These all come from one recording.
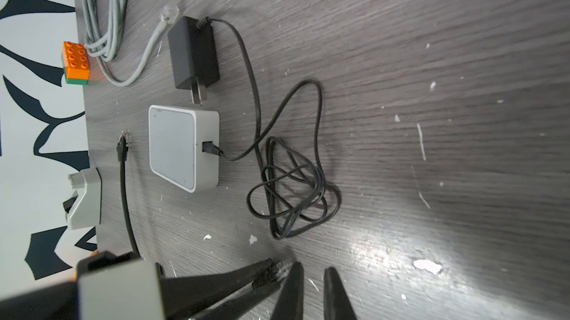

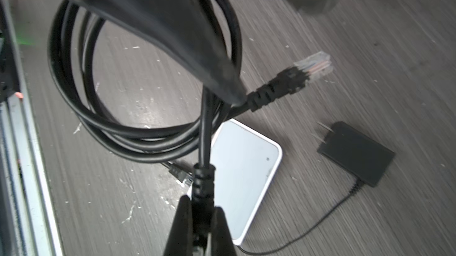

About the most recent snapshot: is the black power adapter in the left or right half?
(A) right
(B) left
A
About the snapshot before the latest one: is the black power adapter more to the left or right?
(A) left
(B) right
A
